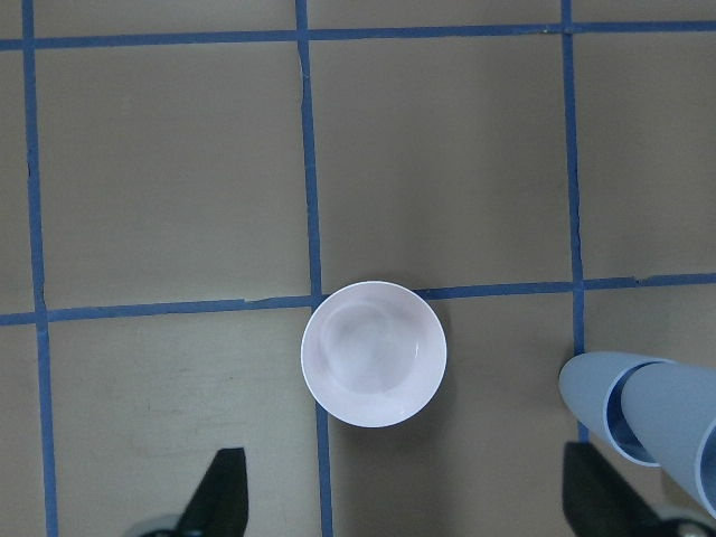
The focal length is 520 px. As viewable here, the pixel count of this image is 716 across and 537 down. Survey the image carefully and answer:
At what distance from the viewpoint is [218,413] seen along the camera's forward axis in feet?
1.518

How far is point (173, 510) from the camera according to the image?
1.509 feet

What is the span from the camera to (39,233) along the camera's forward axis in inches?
17.94

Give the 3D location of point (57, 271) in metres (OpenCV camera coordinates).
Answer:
(-0.267, 0.001, 0.456)

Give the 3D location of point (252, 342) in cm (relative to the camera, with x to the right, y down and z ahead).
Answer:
(-9.7, 6.5, 46.5)

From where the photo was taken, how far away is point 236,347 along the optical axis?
464 mm

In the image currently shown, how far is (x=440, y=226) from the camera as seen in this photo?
0.474 m

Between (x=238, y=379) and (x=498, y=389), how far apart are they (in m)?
0.236

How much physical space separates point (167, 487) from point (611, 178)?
19.35 inches

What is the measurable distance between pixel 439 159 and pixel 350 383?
8.61 inches

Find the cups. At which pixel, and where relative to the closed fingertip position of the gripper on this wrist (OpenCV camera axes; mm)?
(638,408), offset (179, 38, 197)

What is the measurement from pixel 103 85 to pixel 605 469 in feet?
1.604

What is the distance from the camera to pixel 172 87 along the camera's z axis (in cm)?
46.3

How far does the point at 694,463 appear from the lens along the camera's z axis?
296 mm

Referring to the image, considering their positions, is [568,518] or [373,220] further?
[373,220]

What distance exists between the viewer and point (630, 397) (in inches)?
14.65
